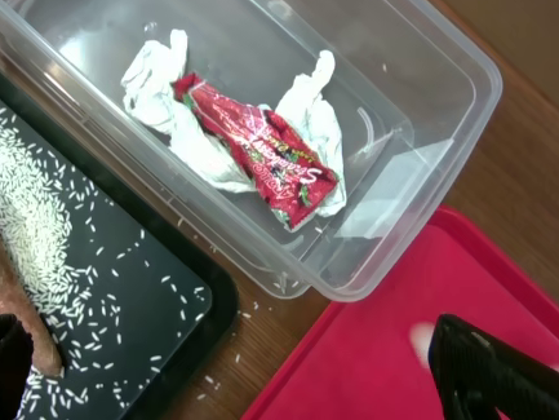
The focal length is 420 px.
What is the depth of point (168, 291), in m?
0.294
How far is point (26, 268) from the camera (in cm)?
27.8
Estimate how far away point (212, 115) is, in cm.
30.3
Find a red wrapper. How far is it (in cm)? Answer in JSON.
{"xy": [271, 153], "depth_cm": 30.0}
